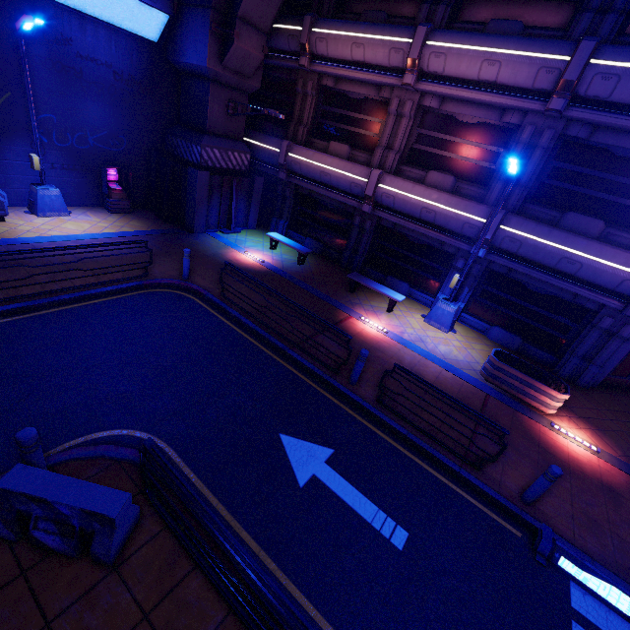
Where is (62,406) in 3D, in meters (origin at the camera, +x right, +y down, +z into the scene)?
(-4.76, 1.72, 5.93)

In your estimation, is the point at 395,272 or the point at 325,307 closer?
the point at 325,307

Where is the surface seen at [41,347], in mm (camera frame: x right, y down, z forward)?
(-6060, 732, 6988)

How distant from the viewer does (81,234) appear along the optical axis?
11.7m

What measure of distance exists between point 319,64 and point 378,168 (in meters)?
5.16

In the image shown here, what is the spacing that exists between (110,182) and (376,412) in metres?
15.1

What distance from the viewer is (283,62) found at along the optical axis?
47.3 ft

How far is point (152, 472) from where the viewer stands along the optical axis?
202 inches

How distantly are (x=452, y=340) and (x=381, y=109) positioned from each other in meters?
10.1

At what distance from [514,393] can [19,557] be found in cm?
1136

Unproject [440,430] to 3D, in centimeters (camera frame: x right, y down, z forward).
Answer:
(285, 263, 715)

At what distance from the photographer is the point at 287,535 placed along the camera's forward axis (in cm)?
502

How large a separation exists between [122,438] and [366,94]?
1514 cm

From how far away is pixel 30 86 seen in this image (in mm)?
10633

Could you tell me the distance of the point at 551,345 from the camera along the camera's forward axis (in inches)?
477

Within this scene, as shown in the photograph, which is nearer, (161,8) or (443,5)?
(443,5)

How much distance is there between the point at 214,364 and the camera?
7.91 metres

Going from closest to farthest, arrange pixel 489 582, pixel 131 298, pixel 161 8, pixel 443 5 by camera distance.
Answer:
pixel 489 582
pixel 131 298
pixel 443 5
pixel 161 8

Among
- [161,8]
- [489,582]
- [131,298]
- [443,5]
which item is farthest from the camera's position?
[161,8]

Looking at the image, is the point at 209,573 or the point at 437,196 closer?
the point at 209,573

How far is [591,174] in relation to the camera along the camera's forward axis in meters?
10.2

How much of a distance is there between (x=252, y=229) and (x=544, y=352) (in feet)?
48.6

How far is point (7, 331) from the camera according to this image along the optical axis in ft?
23.5
